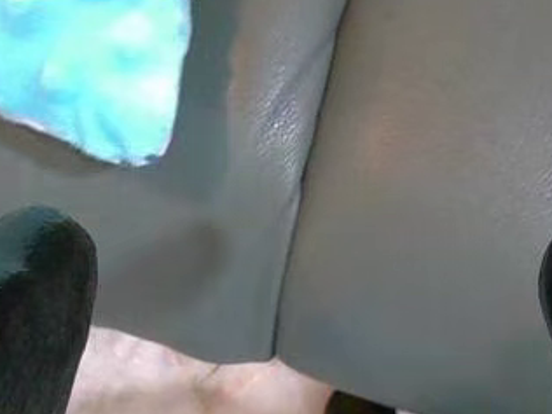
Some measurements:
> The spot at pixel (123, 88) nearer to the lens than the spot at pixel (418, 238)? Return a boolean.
True
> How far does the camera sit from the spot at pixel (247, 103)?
23.8 centimeters.
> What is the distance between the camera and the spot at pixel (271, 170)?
23.9 centimeters.
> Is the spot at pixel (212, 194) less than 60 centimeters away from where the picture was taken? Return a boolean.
True
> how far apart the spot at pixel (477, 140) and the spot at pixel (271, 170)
6.9 centimeters.
